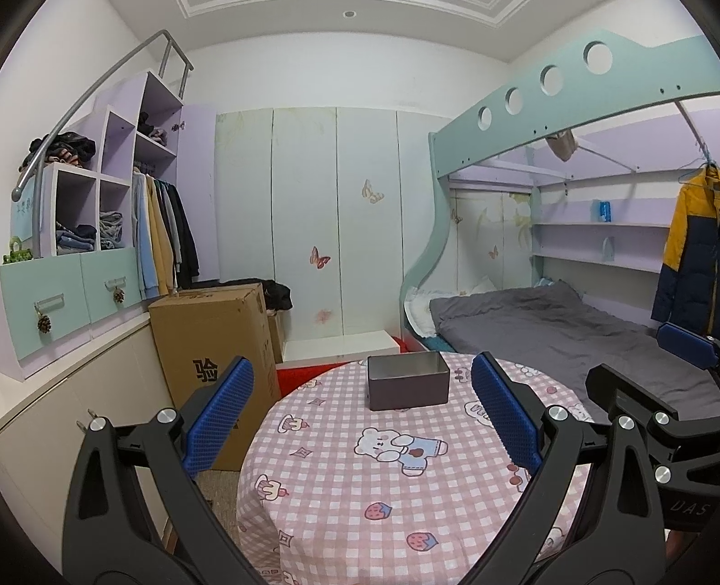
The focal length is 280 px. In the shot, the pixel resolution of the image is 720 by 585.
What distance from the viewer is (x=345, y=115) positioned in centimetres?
150.7

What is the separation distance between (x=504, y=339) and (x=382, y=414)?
92.4 centimetres

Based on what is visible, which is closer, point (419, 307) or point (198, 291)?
point (198, 291)

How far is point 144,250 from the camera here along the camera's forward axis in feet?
3.040

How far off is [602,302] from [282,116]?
2352 millimetres

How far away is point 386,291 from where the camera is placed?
175.3cm

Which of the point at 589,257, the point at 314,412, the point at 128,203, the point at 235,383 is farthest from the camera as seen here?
the point at 589,257

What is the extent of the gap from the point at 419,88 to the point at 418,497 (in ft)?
7.066

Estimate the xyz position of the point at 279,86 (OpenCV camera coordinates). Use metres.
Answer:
(-0.530, -1.315, 1.399)

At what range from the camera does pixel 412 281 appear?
1.744 metres

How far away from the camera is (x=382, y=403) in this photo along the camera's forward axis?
1.505 feet

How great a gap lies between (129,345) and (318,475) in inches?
33.83

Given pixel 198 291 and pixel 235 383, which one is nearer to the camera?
pixel 235 383

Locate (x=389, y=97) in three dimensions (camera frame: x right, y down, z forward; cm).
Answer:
(19.2, -129.4, 154.7)

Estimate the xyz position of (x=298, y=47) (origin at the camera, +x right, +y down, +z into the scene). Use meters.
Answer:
(-0.440, -1.685, 1.358)

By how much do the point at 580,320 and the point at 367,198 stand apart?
1.408 m

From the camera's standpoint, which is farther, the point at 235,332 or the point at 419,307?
the point at 419,307

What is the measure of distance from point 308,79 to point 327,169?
68.5 centimetres

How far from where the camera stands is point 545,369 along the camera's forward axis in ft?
2.728

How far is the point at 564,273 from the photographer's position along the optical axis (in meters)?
1.665

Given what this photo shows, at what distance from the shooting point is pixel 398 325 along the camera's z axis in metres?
1.808

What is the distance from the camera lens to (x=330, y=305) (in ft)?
5.596

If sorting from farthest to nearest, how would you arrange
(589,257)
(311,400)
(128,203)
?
(589,257), (128,203), (311,400)
